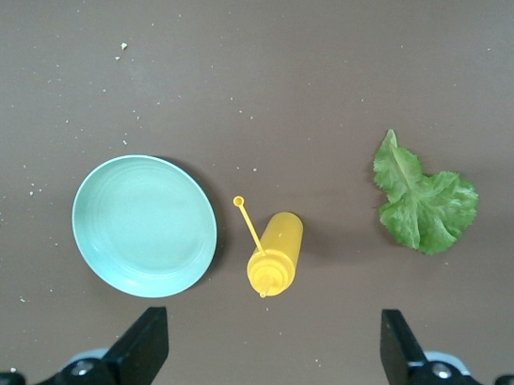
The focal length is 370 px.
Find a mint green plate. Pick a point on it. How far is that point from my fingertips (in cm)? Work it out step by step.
Where the fingertips would meet: at (277, 317), depth ≈ 16.4 cm
Mint green plate: at (143, 220), depth ≈ 50.0 cm
Ahead = object depth − fingertip depth = 50.0 − 16.4 = 33.6 cm
Right of the fingertips ≈ -20.7 cm
Down from the fingertips ≈ -1.1 cm
Straight-line distance = √(ahead² + right² + down²) = √(33.6² + (-20.7)² + (-1.1)²) = 39.5 cm
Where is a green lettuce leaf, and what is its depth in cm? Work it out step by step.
Position in the image: (427, 212)
Edges: (376, 173), (462, 230)
Size in pixels = √((462 − 376)² + (230 − 173)²) = 103 px
Real size ≈ 13.7 cm
Distance = focal length × real size ÷ size in pixels = 370 × 13.7 ÷ 103 = 49.2 cm
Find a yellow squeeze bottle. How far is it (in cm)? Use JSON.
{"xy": [273, 263], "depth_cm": 34.7}
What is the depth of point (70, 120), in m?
0.48
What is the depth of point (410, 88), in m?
0.45
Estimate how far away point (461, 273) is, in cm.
49.3
